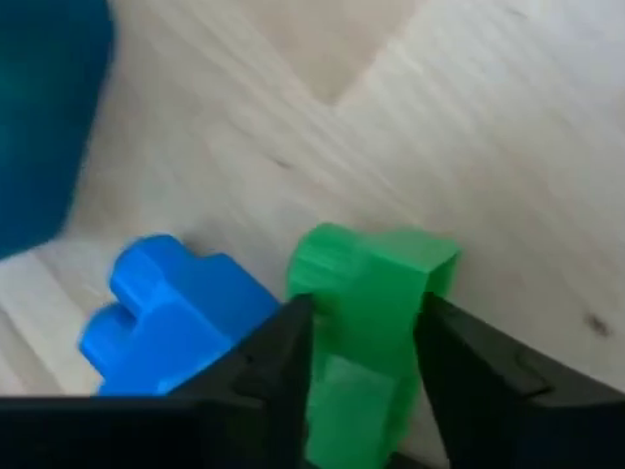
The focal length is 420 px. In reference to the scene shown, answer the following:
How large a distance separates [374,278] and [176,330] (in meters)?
0.06

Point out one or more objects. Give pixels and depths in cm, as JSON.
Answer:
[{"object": "small green brick", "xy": [367, 282], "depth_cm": 9.8}, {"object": "blue brick", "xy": [169, 319], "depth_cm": 12.6}]

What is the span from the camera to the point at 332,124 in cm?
12.6

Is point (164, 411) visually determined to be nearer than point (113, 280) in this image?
Yes

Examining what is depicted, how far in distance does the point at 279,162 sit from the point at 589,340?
10.2cm

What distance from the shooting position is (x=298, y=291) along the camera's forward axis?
0.347 ft

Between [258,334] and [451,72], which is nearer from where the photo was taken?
[258,334]

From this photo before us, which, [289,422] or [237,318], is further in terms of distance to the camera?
[237,318]

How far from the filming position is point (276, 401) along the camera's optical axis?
0.203 ft

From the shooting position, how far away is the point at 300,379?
0.266 feet

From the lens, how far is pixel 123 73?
15.2 cm

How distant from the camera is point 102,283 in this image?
0.18 m

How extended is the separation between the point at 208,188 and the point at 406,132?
0.07 meters

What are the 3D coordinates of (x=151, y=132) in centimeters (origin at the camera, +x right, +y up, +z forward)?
(-5.8, 3.7, 15.2)

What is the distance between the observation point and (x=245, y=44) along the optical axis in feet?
0.43

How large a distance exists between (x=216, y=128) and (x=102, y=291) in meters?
0.09

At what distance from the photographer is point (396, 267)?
0.10 m

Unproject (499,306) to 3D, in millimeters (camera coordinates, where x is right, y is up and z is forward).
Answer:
(53, -20, 117)
